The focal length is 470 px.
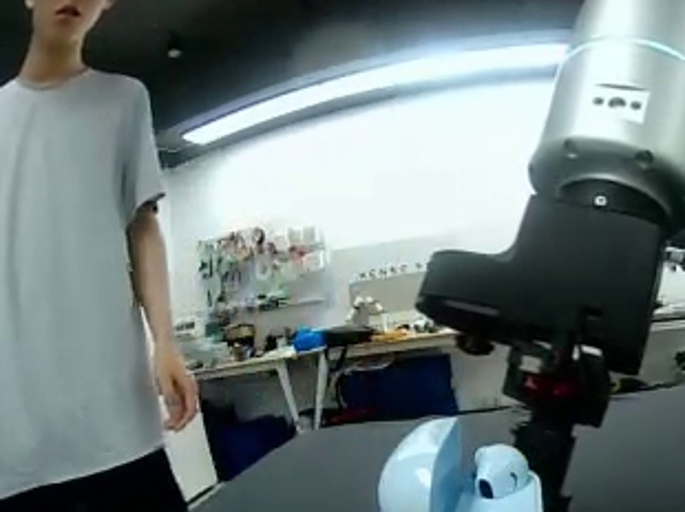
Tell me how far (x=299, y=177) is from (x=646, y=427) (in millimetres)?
3339

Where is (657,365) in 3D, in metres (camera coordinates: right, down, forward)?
(1.957, 0.635, 2.382)

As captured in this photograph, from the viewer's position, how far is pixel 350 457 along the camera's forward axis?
530 millimetres

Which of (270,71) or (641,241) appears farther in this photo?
(270,71)

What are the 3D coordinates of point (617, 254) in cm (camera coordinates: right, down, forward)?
(11.0, -0.4, 16.7)

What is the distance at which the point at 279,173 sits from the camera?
3653 mm

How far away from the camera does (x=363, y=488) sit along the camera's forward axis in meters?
0.417

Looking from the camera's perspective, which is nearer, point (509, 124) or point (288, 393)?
point (288, 393)

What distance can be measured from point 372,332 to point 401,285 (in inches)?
19.57

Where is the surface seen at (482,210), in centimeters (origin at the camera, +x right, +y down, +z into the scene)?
(92.4, -32.0, 305.3)

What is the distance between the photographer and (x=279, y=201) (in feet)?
11.848

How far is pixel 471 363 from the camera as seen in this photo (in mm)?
2903

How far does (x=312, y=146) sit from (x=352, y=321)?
4.576 ft

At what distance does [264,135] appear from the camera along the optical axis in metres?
3.768

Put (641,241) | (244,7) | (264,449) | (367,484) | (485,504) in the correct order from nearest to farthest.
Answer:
(485,504) → (641,241) → (367,484) → (264,449) → (244,7)

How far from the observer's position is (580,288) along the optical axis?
169 mm

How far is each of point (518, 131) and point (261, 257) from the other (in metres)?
2.062

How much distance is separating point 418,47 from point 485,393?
235.6cm

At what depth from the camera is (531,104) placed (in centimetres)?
304.6

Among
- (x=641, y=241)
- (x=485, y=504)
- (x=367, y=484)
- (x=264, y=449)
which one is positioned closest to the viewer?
(x=485, y=504)

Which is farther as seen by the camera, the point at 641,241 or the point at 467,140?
the point at 467,140

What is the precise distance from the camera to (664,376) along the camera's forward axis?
2.361m

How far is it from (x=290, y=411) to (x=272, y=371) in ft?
1.639
